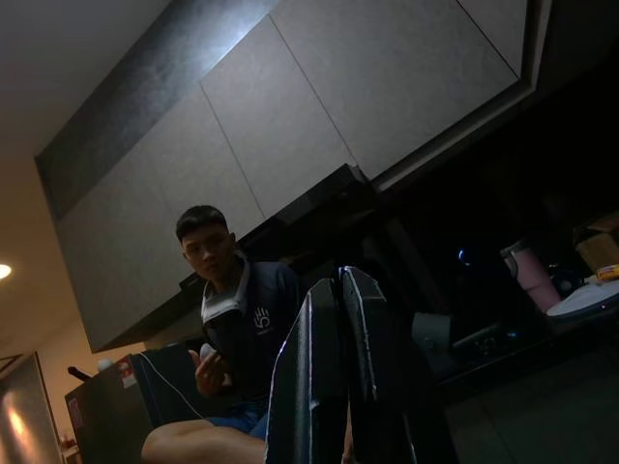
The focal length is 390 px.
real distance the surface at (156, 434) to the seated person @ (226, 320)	35 cm
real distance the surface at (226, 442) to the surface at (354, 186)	79 cm
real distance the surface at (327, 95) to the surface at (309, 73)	11 cm
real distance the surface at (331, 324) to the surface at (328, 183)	118 cm
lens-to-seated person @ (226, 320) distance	119 cm
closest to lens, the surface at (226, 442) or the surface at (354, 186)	the surface at (226, 442)
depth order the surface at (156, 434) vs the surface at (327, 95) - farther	the surface at (327, 95)
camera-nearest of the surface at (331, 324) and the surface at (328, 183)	the surface at (331, 324)
